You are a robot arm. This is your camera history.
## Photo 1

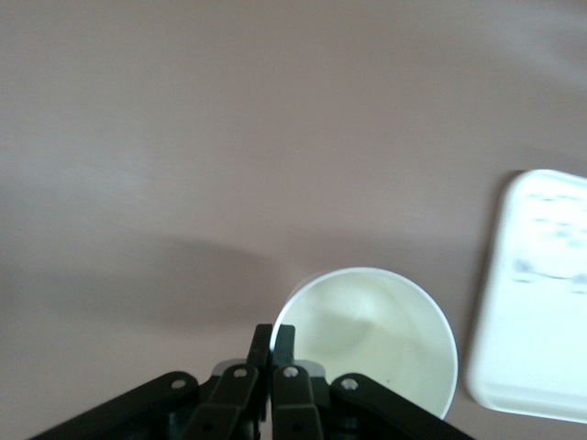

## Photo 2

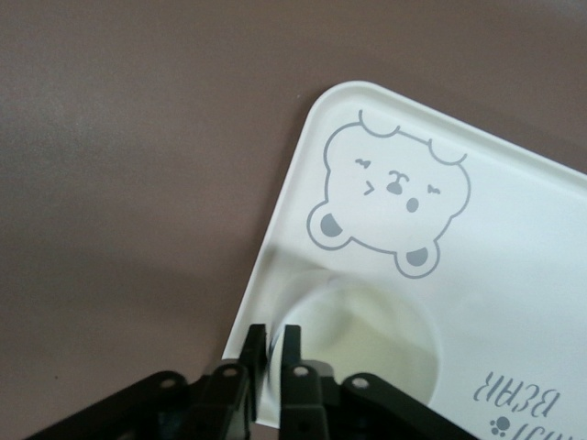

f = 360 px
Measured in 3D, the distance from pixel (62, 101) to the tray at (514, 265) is 30.6 centimetres.
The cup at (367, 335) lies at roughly 22.0 centimetres from the camera.
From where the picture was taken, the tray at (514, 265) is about 24.5 centimetres away.
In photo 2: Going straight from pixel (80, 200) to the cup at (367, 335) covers 19.2 centimetres.
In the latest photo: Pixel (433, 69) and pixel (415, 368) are 19.2 centimetres apart.
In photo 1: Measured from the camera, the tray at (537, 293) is 32.6 centimetres away.
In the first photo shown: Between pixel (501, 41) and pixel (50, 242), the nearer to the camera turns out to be pixel (50, 242).
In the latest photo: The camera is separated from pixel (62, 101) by 20.4 centimetres.
